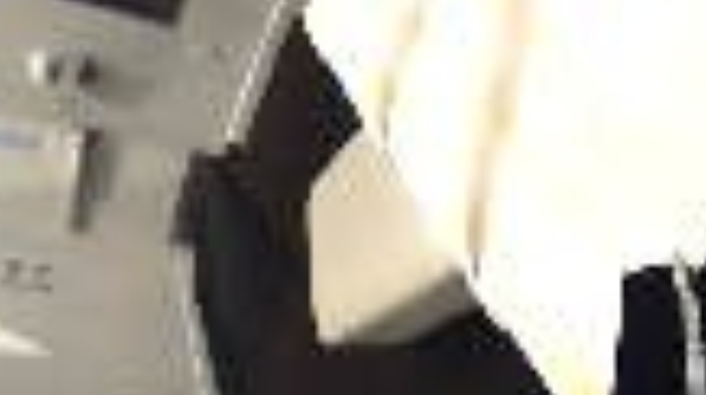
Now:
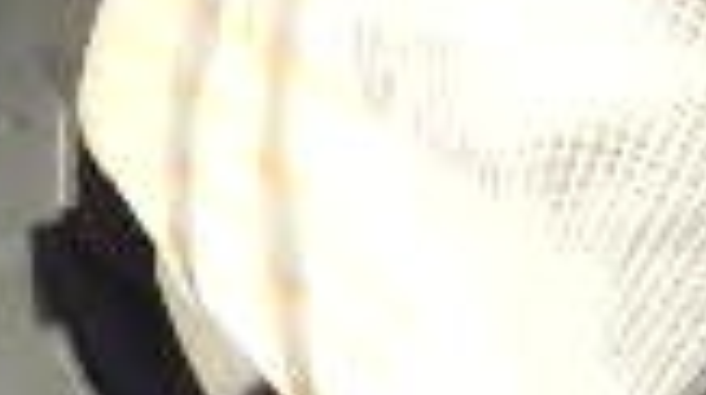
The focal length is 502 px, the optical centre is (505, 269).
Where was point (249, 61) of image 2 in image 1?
out of view
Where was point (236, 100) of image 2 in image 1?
out of view
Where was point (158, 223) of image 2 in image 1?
[370, 74]
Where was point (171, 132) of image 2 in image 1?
[409, 1]
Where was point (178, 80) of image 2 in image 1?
out of view
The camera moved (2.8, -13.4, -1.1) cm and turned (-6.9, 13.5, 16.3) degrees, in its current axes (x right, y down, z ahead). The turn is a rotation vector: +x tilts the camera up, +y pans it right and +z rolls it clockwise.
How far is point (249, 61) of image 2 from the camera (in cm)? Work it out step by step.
Same point in image 1: out of view, so can't triangulate
Depth ≈ 29.9 cm
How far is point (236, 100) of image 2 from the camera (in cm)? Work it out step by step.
Same point in image 1: out of view, so can't triangulate
Depth ≈ 31.3 cm
